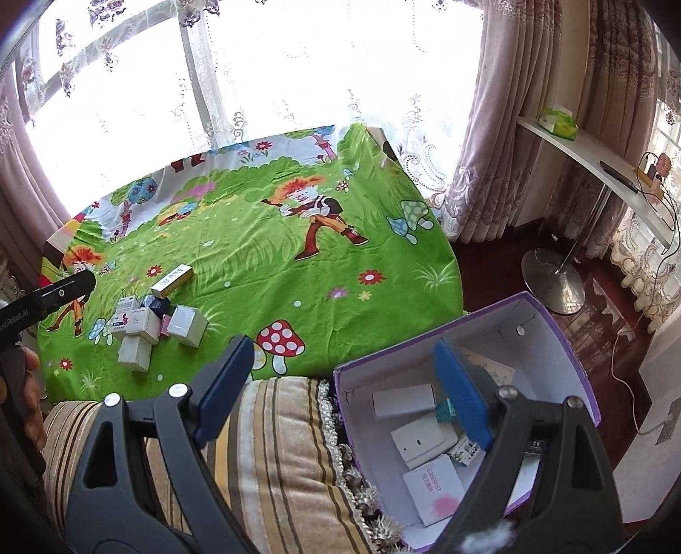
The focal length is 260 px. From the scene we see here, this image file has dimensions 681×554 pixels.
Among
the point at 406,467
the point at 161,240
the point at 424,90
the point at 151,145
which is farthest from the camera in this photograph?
the point at 424,90

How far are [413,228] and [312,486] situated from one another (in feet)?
1.21

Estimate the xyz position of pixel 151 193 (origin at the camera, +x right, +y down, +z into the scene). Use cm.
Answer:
(-56.0, -20.6, 58.7)

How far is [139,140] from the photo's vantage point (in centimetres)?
56.5

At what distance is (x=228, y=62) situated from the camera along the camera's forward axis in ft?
1.70

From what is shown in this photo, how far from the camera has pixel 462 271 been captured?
113.0cm

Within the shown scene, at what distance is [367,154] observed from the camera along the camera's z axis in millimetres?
487

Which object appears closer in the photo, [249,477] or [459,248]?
[249,477]

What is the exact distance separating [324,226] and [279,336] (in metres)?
0.22

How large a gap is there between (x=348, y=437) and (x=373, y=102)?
2.823 ft

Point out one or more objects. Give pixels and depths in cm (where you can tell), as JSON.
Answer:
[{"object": "white shelf", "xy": [596, 149]}, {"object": "purple box", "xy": [553, 324], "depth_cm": 28.1}, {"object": "striped cushion", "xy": [273, 448], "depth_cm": 16.8}]

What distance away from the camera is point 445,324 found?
1.027 feet

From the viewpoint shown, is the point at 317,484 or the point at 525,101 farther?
the point at 525,101

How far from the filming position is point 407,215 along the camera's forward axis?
1.362ft

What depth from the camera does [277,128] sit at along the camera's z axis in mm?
691

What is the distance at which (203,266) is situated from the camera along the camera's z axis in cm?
40.8

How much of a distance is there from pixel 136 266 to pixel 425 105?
972 mm

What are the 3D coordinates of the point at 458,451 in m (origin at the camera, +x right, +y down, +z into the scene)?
(0.153, 0.251, 0.262)
